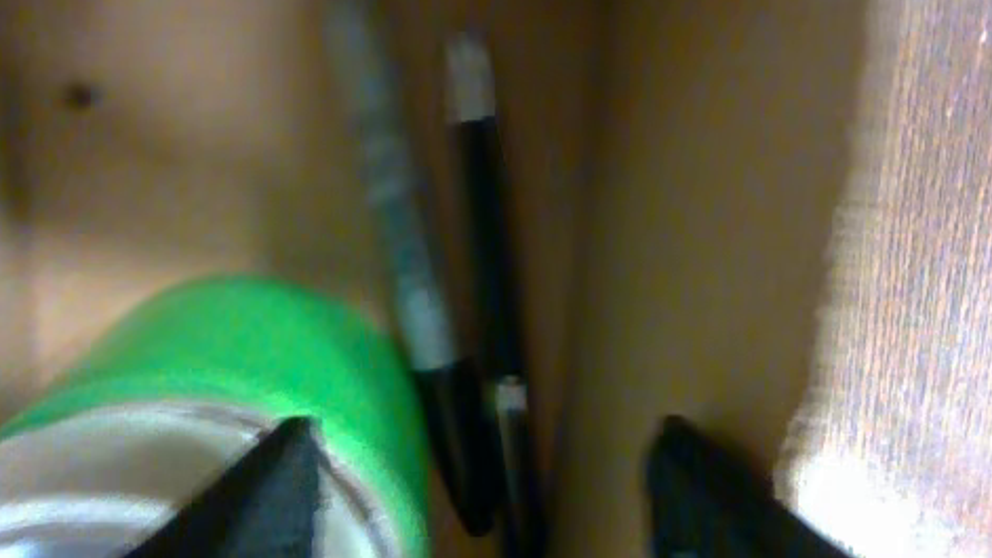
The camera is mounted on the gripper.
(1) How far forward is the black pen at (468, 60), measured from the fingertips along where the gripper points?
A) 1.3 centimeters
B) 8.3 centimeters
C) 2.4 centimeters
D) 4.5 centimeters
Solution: B)
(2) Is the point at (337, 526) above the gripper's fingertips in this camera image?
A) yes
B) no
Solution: B)
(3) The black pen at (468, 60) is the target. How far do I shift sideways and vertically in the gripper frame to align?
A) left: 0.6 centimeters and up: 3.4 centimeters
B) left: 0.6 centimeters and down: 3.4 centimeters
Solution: A)
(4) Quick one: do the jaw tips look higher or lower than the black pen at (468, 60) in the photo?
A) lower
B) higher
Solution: A)
